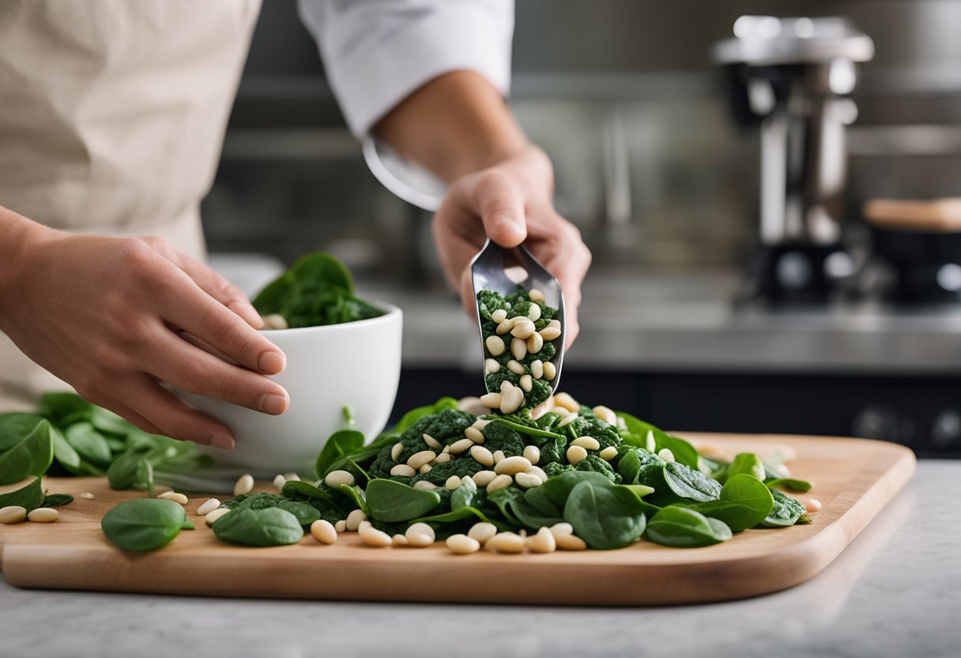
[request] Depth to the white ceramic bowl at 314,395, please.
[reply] 43.9 in
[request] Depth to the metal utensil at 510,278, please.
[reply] 46.2 in
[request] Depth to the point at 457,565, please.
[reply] 36.8 in
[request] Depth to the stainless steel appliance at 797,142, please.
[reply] 81.8 in
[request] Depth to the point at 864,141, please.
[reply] 92.0 in
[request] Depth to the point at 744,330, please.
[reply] 73.3 in
